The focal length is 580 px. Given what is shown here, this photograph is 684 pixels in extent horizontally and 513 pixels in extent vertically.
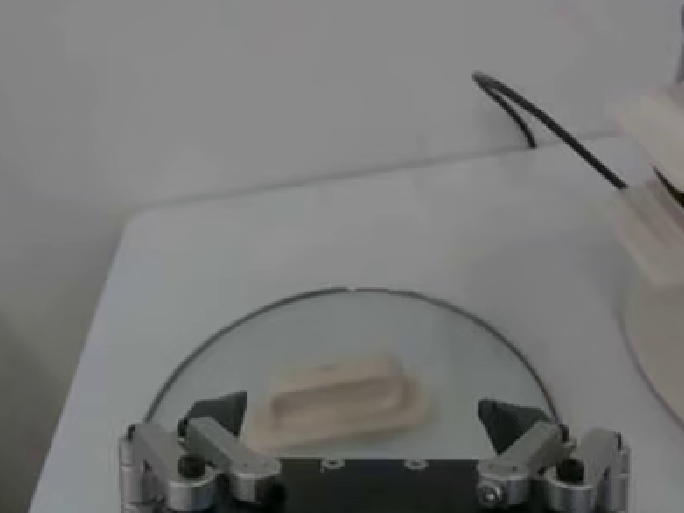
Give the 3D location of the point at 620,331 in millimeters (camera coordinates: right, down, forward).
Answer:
(199, 54, 413)

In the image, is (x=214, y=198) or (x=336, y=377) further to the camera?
(x=214, y=198)

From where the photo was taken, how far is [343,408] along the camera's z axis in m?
0.338

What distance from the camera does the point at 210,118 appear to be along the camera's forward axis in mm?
569

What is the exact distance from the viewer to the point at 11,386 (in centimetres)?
74.8

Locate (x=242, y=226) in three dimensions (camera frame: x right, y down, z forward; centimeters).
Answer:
(-9.9, -2.9, 57.0)

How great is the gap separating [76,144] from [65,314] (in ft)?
0.748

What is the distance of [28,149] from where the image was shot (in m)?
0.567

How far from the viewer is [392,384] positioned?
0.331 m

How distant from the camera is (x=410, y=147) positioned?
0.611 m

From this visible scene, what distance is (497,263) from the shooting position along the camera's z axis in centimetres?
48.6

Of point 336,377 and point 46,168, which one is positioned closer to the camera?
point 336,377

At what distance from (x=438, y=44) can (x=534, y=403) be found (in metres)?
0.347

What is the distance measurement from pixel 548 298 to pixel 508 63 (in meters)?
0.252

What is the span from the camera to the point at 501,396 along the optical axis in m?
0.378

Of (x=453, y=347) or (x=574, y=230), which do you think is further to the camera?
(x=574, y=230)

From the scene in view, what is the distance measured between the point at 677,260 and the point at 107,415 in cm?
37.8

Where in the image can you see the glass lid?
(348, 356)
